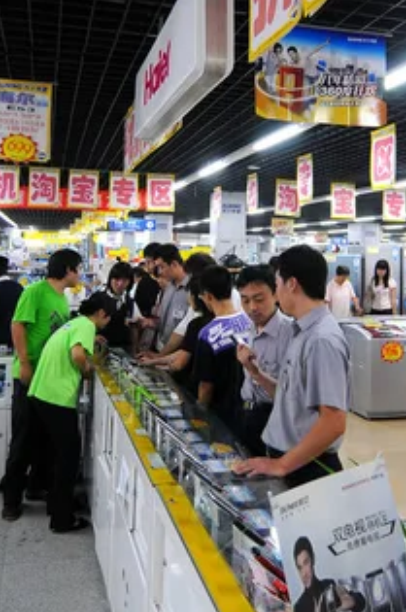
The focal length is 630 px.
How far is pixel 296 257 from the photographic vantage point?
267cm

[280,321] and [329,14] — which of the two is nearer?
[280,321]

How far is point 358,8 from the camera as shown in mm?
4921

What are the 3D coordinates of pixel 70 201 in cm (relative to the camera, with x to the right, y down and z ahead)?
(-286, -229, 1355)

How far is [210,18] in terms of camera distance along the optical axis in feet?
8.57

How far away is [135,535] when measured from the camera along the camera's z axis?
2.72 m

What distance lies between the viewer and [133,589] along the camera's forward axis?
2.70m

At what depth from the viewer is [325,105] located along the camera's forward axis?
4.72 meters

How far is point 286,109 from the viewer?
4.60 m

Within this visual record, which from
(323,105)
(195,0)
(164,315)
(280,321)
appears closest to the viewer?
(195,0)

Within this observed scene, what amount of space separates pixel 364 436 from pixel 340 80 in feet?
14.2

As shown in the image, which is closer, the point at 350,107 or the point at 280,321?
the point at 280,321

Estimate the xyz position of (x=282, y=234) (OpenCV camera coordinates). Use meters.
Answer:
(2.32, -2.12, 18.37)

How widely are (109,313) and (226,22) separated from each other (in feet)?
9.79

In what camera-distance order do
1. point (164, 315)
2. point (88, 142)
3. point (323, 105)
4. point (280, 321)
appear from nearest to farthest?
point (280, 321) → point (323, 105) → point (164, 315) → point (88, 142)

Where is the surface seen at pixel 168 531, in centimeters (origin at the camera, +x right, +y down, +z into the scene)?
(-11, 68, 210)

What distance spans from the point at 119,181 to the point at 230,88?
6.30 m

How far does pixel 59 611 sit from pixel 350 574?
3060 mm

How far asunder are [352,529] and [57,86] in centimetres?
810

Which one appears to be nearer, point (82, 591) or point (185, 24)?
point (185, 24)

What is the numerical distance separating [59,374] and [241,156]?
29.9 feet

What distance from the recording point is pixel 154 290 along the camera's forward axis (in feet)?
20.7

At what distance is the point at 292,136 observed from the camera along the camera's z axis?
10629 mm
